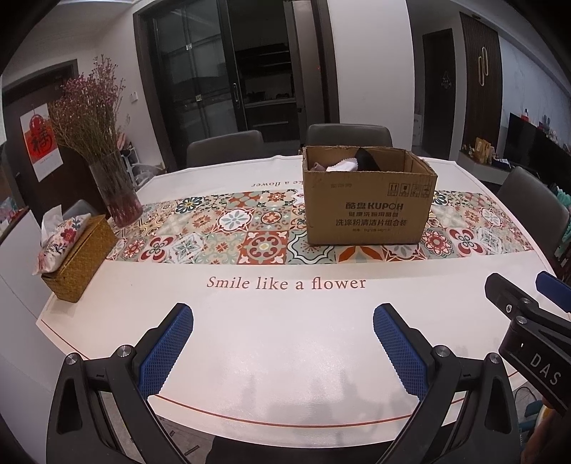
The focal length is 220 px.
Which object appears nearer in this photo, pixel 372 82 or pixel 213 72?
pixel 372 82

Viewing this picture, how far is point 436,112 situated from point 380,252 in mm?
3550

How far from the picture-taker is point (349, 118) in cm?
138.5

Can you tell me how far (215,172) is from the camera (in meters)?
0.827

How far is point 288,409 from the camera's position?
0.213 metres

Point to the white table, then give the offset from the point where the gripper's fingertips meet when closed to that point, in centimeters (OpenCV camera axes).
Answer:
(286, 343), offset (0.4, 10.5, 15.5)

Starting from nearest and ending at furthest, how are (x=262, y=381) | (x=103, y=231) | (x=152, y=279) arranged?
(x=262, y=381) < (x=152, y=279) < (x=103, y=231)

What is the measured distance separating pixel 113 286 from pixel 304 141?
1.828 meters

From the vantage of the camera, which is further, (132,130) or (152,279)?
(132,130)

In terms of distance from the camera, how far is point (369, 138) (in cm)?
80.2

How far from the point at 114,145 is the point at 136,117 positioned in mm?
1537

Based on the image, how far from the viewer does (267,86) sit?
3.097 m

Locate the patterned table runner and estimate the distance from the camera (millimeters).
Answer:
(228, 232), 498 millimeters

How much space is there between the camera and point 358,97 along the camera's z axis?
4.152ft

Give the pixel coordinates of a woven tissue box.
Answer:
(80, 259)

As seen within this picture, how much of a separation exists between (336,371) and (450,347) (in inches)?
7.07

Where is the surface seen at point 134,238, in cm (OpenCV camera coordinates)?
(-44.2, -1.4, 54.4)

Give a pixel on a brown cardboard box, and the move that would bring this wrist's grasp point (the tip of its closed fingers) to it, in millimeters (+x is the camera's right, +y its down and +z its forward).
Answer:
(369, 209), offset (149, -92, 222)

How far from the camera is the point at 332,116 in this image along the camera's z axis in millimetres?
1403

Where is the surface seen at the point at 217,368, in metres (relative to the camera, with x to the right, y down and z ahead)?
(-0.091, 0.176, 0.262)

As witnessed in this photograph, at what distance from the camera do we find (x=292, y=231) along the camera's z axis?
1.542 ft
